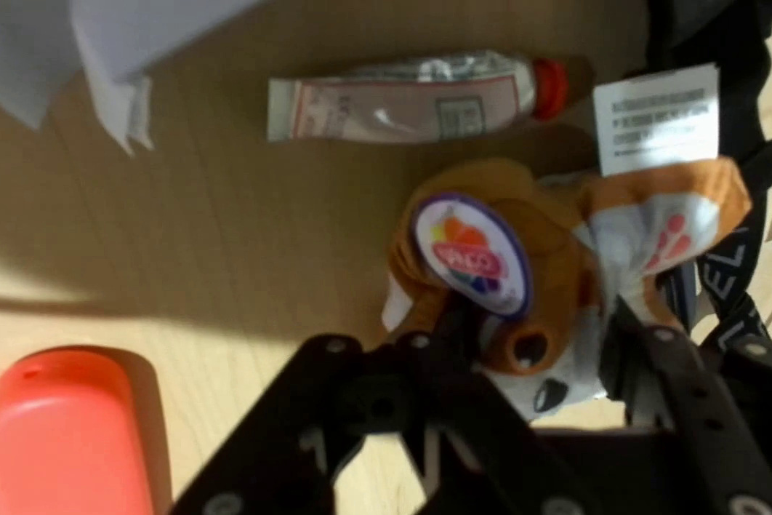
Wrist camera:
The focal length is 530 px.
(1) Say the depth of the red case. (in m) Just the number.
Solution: 0.142
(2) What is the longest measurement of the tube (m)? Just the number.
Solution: 0.081
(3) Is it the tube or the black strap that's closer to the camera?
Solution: tube
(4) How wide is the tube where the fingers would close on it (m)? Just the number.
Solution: 0.021
